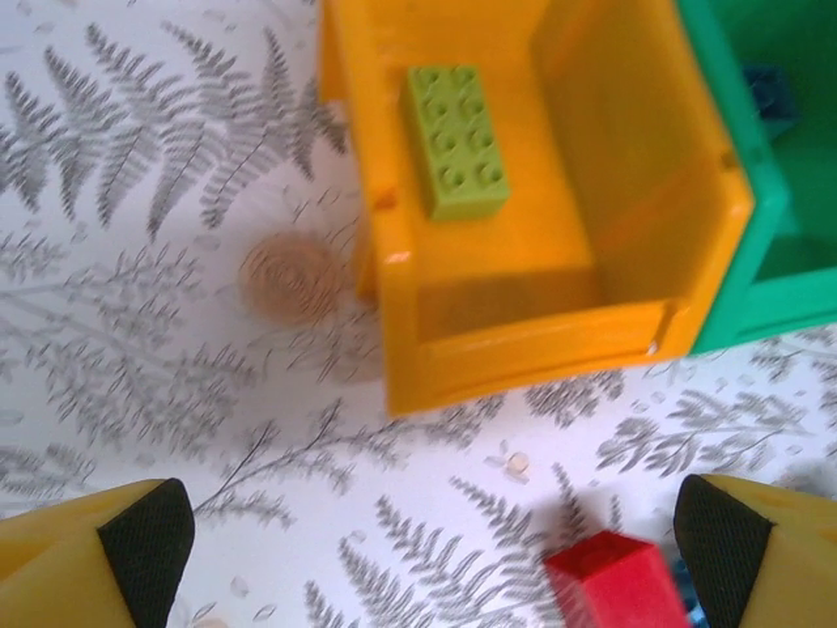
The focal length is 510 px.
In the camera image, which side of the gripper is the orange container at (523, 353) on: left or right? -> Right.
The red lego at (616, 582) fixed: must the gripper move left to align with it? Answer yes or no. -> No.
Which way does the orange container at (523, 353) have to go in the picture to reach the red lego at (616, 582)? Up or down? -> Down.
